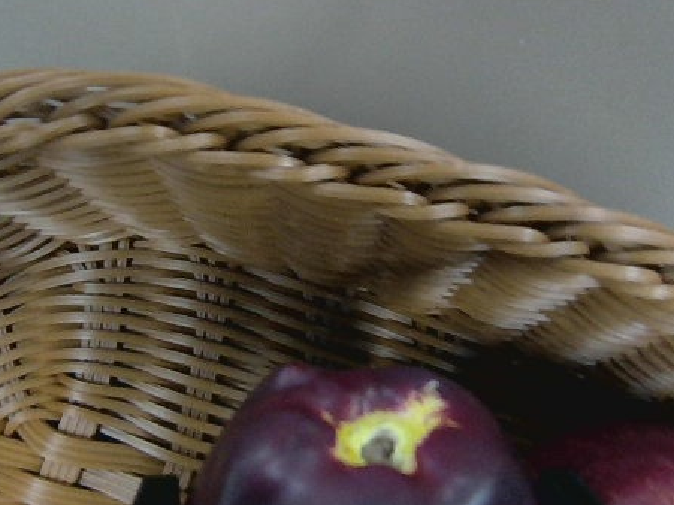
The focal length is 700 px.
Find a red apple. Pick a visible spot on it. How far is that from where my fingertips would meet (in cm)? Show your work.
Where the fingertips would meet: at (356, 496), depth ~ 16.0 cm
Red apple: at (356, 486), depth ~ 12.7 cm
Forward = object depth - fingertip depth = 12.7 - 16.0 = -3.3 cm
Right of the fingertips ~ -0.2 cm
Down from the fingertips ~ -1.4 cm
Straight-line distance = sqrt(forward**2 + right**2 + down**2) = sqrt((-3.3)**2 + (-0.2)**2 + (-1.4)**2) = 3.6 cm
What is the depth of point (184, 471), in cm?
19.9
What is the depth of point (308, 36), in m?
0.213
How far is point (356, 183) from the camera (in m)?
0.145
